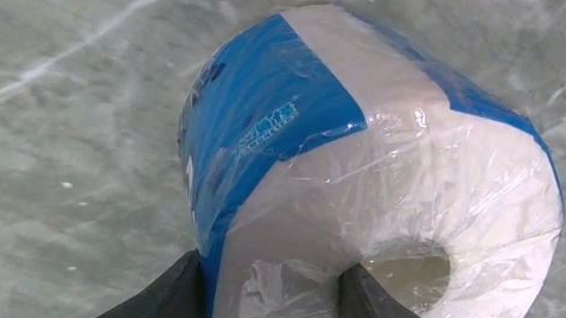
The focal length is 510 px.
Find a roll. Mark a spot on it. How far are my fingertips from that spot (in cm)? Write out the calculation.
Where the fingertips would meet: at (276, 266), depth ~ 14.9 cm
Roll: at (360, 161), depth ~ 11.8 cm
Ahead = object depth - fingertip depth = 11.8 - 14.9 = -3.1 cm
Right of the fingertips ~ 2.0 cm
Down from the fingertips ~ -2.8 cm
Distance = sqrt(ahead**2 + right**2 + down**2) = sqrt((-3.1)**2 + 2.0**2 + (-2.8)**2) = 4.6 cm
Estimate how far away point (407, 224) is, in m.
0.130
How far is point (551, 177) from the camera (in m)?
0.137
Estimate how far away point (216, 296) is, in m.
0.129
